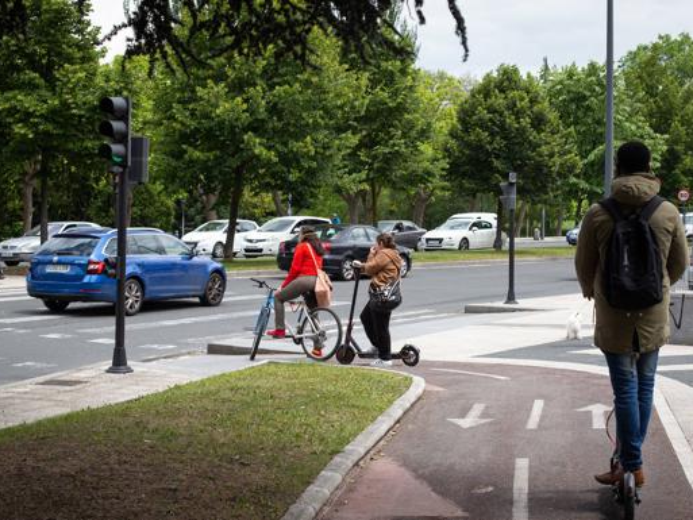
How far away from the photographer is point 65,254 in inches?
774

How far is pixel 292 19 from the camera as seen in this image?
23.3 ft

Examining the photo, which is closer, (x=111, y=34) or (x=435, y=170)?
(x=111, y=34)

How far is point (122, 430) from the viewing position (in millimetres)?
7939

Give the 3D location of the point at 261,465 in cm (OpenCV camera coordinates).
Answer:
(-53, 129, 679)

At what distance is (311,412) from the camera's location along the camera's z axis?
8837 mm

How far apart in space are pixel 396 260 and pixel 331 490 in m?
6.52

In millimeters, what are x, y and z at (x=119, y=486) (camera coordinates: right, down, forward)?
(-1277, 1278, 6109)

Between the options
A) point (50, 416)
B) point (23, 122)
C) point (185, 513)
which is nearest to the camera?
point (185, 513)

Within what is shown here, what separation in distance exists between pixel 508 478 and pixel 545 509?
0.83 metres

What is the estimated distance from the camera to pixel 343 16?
21.4ft

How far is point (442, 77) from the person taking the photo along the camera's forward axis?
254ft

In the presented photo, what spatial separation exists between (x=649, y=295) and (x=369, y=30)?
2.29m

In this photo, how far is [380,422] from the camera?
335 inches

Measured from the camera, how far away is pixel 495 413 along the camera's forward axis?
9.43 metres

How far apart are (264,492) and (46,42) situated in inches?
1187

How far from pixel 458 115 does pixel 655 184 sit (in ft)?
147

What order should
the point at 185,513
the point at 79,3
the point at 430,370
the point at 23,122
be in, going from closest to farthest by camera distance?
1. the point at 185,513
2. the point at 79,3
3. the point at 430,370
4. the point at 23,122

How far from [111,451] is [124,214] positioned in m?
5.30

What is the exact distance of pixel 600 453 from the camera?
24.9ft

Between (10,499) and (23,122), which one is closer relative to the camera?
(10,499)

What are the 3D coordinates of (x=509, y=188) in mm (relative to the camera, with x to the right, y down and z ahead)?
(3376, -1479, 22225)

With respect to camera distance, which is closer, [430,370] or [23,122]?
[430,370]
